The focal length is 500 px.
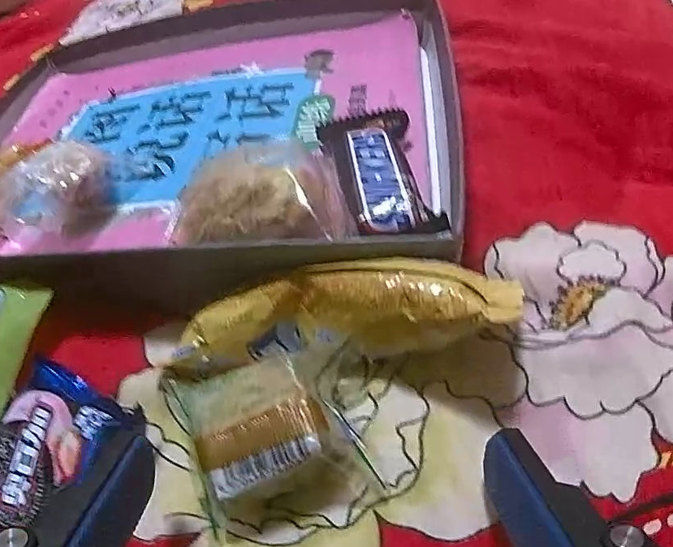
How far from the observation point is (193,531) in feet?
0.410

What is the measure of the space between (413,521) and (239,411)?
0.179 feet

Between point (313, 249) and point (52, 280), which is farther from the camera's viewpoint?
point (52, 280)

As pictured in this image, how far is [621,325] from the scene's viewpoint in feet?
0.437

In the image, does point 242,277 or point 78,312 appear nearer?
point 242,277

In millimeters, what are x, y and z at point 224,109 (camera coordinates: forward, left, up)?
(266, 62, 93)

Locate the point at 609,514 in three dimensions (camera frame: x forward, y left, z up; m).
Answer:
(0.106, -0.073, -0.062)

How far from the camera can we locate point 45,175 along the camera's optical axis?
0.196 meters

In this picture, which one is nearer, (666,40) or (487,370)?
(487,370)

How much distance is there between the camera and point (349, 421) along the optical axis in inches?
5.48

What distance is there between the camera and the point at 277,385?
127mm

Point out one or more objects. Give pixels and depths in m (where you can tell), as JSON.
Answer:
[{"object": "brown pastry", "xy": [246, 200], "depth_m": 0.170}, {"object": "dark bar", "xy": [380, 172], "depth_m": 0.184}, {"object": "clear gold-banded cake", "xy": [255, 436]}, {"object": "gold packet", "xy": [385, 302], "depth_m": 0.135}, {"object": "red flowered blanket", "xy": [611, 123], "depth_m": 0.218}]

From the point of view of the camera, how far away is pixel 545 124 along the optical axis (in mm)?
223

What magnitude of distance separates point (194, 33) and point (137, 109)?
0.085 meters

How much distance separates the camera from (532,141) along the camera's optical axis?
21.6cm

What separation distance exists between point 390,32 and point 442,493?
10.57 inches

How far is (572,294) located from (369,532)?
0.315ft

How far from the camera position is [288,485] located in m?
0.120
